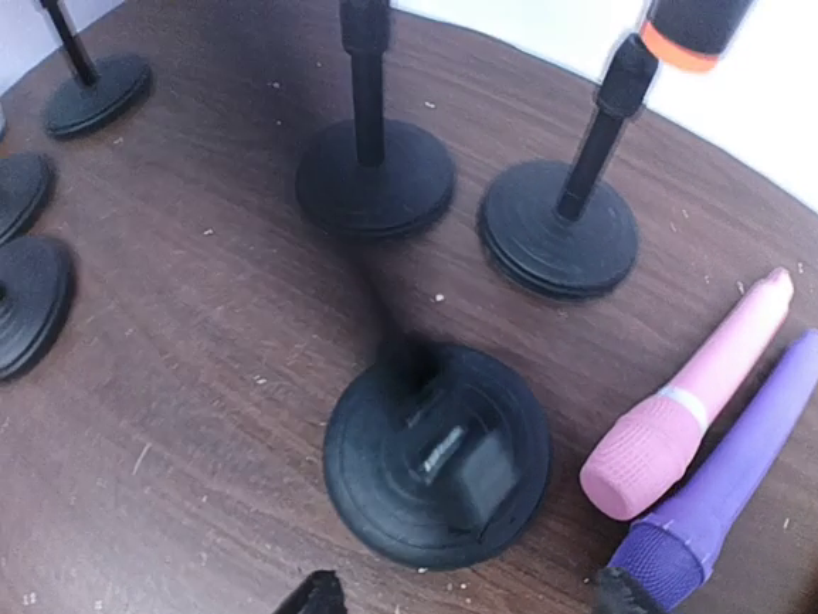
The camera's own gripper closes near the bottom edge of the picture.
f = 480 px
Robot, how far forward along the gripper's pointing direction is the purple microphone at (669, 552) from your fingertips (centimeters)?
about 7.5 centimeters
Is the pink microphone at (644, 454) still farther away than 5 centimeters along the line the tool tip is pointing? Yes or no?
yes
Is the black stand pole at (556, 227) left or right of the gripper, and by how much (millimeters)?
right by 57 millimeters
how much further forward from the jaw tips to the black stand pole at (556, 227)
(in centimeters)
about 22.9 centimeters
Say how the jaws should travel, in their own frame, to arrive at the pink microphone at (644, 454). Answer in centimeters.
right by 8.5 centimeters, down by 5.0 centimeters, forward by 11.1 centimeters
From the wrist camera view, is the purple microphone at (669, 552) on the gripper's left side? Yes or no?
no
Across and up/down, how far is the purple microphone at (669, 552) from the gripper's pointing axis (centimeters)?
right by 9.5 centimeters, down by 8.2 centimeters
